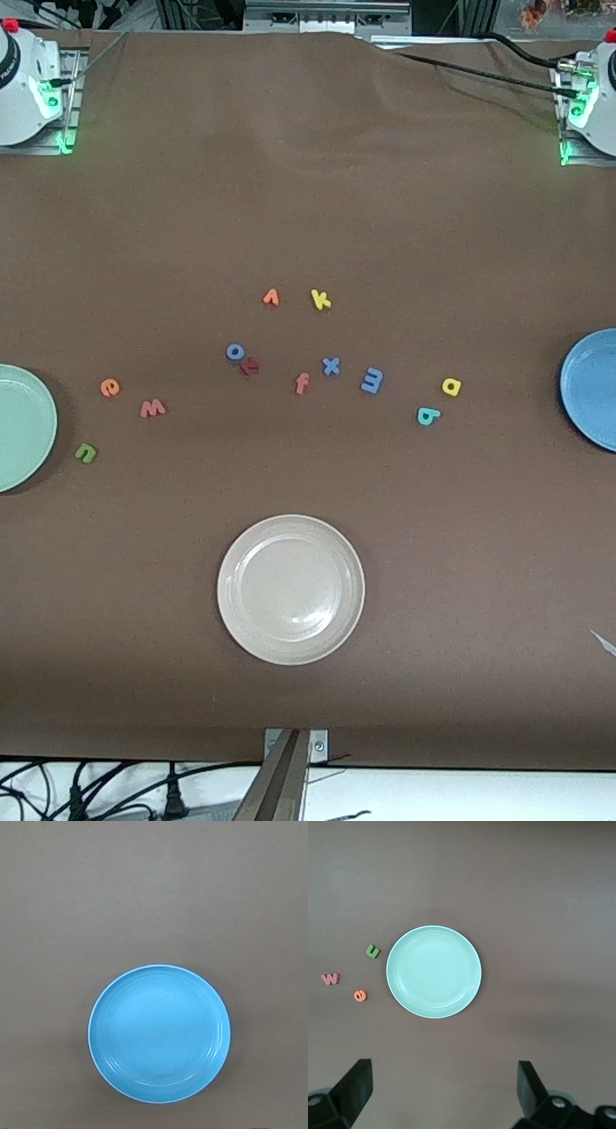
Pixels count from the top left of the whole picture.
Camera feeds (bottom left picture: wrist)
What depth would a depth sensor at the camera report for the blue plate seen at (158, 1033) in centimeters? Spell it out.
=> fifty-eight centimetres
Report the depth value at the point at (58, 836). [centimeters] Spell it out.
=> fifty-six centimetres
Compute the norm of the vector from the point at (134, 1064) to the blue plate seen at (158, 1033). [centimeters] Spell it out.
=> six centimetres
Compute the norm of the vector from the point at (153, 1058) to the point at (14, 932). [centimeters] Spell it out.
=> twenty-six centimetres
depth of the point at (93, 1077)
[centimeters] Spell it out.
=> fifty-nine centimetres
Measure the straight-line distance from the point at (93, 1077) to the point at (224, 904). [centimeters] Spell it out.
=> thirty-one centimetres
